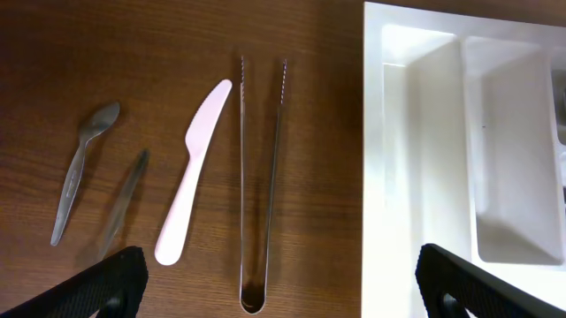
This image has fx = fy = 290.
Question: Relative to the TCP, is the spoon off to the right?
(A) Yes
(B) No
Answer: (B) No

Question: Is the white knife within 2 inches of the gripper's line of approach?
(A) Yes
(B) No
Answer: (B) No

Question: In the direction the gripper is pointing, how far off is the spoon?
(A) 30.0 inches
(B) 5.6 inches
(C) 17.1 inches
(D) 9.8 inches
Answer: (B) 5.6 inches

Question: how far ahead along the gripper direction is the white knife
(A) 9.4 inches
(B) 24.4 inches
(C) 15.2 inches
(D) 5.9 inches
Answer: (D) 5.9 inches

